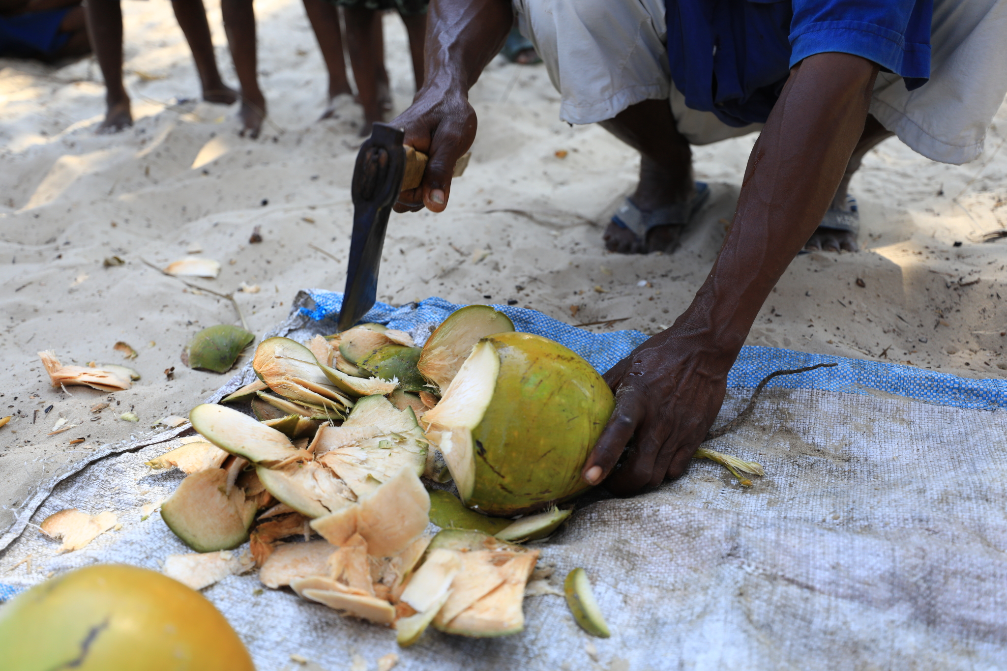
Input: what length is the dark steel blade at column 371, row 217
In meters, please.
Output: 0.20 m.
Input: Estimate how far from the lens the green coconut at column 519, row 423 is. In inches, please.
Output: 28 in.
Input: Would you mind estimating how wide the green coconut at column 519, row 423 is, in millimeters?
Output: 161 mm.
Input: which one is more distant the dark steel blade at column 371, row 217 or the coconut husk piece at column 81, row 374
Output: The coconut husk piece.
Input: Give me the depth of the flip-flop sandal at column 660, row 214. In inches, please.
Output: 52 in.
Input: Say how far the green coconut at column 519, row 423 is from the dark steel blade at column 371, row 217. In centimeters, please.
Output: 27 cm.
